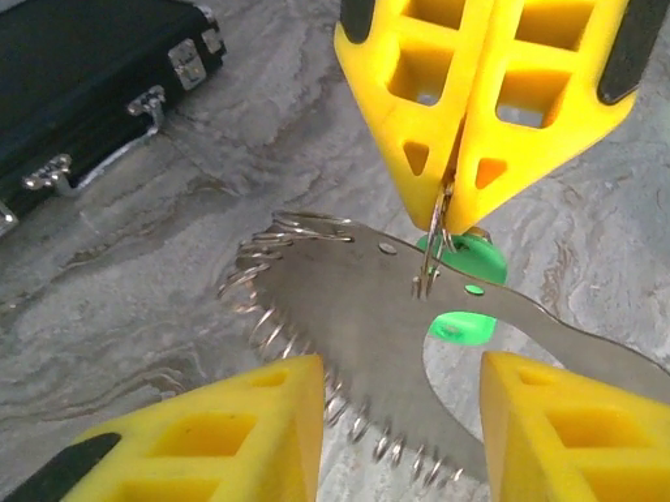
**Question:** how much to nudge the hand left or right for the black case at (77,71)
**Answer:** 0.257 m to the left

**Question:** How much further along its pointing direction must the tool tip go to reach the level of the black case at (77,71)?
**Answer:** 0.335 m

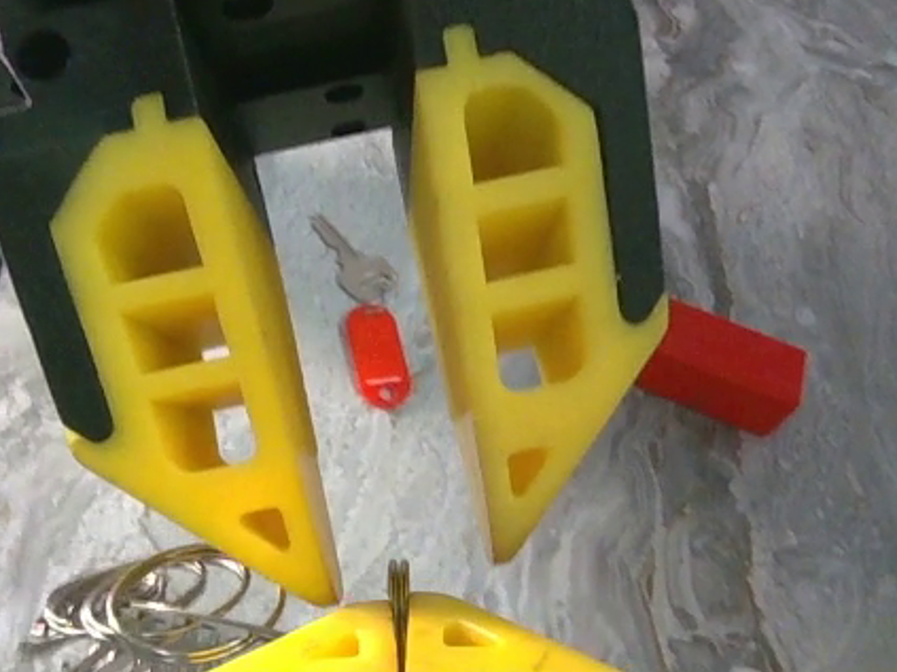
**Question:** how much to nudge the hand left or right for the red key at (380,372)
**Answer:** 0.004 m to the left

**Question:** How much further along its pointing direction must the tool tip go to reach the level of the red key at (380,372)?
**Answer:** 0.229 m

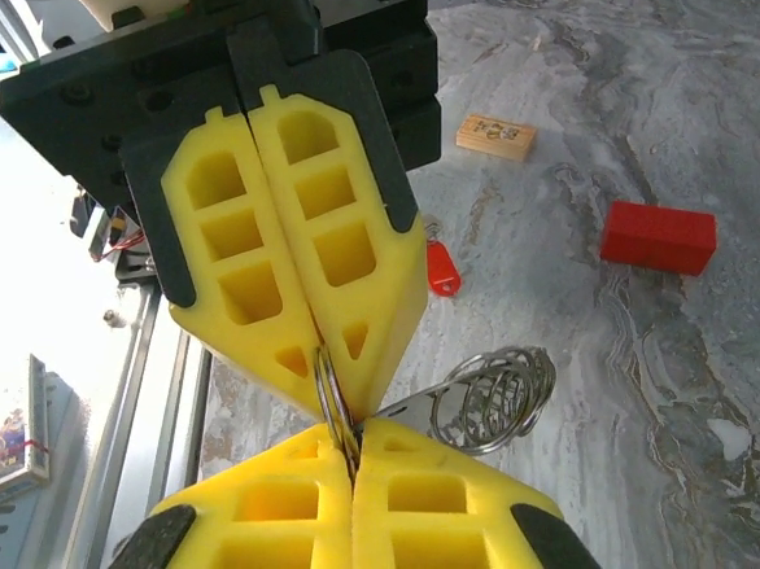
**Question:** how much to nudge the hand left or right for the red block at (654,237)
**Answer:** 0.192 m to the right

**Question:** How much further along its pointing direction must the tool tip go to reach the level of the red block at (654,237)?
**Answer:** 0.220 m

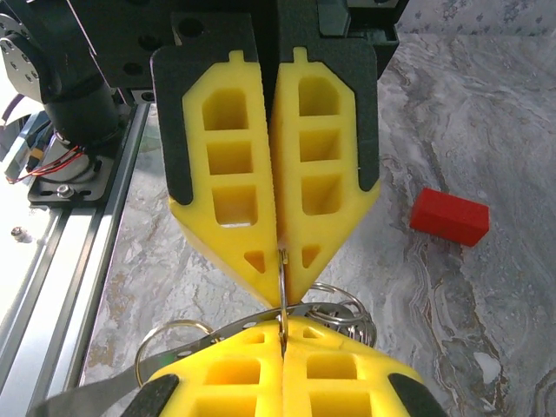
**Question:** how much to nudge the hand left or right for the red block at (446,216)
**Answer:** 0.148 m to the right

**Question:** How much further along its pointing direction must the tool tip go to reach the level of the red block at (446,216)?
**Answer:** 0.197 m

